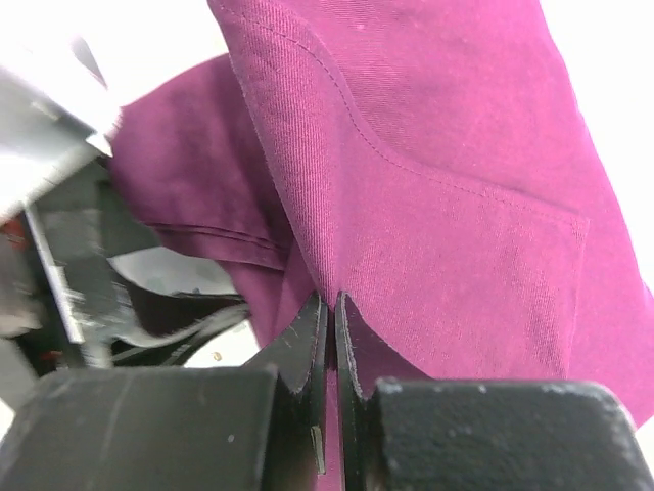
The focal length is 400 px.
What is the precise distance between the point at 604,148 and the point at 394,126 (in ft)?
0.58

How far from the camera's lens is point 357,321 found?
11.0 centimetres

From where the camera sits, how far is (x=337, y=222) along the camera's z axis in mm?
136

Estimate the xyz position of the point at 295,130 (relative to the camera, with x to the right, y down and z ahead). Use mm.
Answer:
(-12, -36, 121)

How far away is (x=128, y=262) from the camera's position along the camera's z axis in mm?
218

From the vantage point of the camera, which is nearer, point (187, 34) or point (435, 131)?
point (435, 131)

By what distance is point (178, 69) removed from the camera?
21.7 cm

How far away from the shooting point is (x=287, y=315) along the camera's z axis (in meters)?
0.17

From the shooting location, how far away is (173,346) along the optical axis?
6.02 inches

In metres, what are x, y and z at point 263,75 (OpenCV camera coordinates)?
(-0.021, -0.052, 0.117)

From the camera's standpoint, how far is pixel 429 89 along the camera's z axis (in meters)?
0.18

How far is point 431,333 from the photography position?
0.18 metres

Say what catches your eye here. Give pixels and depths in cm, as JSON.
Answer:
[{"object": "purple cloth", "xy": [450, 205], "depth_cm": 19.1}]

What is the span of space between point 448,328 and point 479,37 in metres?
0.14

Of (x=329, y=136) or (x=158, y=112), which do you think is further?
(x=158, y=112)

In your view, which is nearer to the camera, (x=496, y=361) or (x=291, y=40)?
(x=291, y=40)

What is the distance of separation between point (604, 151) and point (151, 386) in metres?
0.31

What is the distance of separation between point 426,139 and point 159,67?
0.487 feet
